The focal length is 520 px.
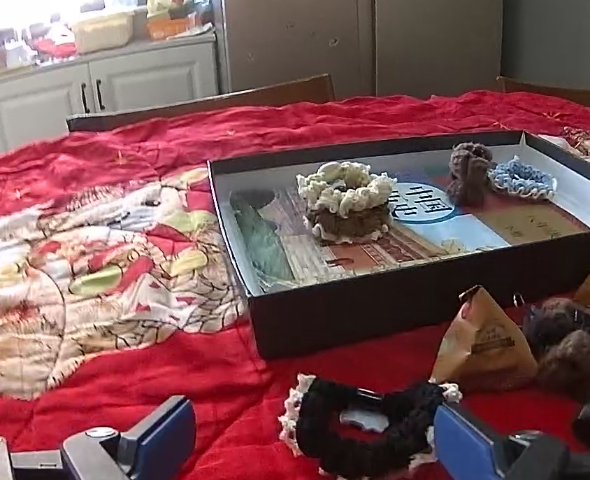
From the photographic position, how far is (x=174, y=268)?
353 mm

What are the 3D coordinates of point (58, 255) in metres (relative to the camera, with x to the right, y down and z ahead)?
(-0.188, 0.010, 0.384)

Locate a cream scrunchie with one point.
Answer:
(344, 187)

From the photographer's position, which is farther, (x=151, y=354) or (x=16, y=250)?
(x=16, y=250)

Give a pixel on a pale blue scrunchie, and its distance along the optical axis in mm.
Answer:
(522,180), 412 mm

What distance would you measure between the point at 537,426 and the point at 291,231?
0.740 feet

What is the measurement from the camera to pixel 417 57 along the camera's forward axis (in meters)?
1.55

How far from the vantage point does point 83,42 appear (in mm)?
1741

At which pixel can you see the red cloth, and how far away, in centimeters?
(47, 397), 24.5 centimeters

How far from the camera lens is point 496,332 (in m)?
0.23

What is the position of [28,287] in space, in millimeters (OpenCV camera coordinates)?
(-194, 31, 342)

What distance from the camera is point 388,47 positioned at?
152.3 cm

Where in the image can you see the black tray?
(466, 292)

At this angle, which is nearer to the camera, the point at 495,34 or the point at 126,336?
the point at 126,336

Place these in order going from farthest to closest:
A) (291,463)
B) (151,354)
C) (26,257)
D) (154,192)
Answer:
(154,192), (26,257), (151,354), (291,463)

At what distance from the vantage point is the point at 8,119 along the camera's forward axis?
1.68 meters

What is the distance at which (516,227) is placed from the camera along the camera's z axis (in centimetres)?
37.3

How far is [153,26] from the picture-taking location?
1.82 metres

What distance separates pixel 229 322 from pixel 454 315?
0.424 ft

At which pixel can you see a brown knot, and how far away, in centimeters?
[470, 173], 39.1 centimeters

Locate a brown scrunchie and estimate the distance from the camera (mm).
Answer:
(578,344), 208 mm

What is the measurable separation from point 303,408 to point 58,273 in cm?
24.4

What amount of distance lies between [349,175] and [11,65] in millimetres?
1827
